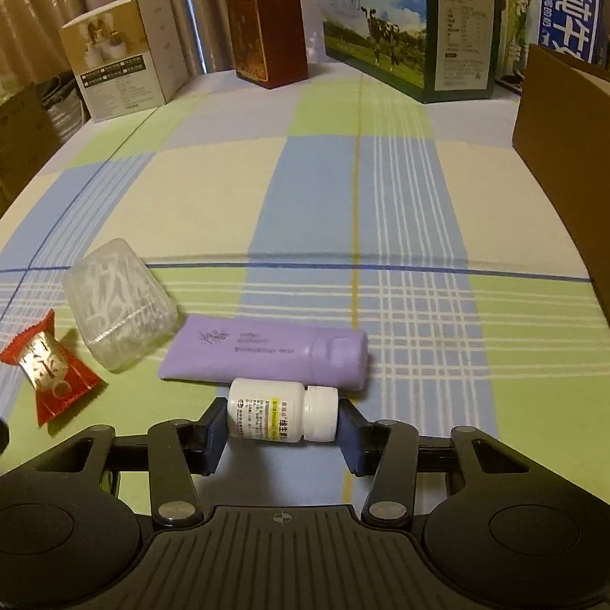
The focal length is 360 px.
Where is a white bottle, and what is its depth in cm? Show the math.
Location: (262, 409)
Edges: (279, 440), (285, 381)
Apparent span = sqrt((285 - 279)^2 + (440 - 381)^2) = 59 px
Physical span ≈ 2.6 cm
Distance from the camera = focal length * physical span / apparent span = 360 * 2.6 / 59 = 15.9 cm
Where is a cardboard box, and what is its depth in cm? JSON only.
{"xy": [123, 47], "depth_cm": 34.9}
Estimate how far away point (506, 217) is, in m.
0.23
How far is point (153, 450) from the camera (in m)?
0.08
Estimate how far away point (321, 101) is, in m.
0.37
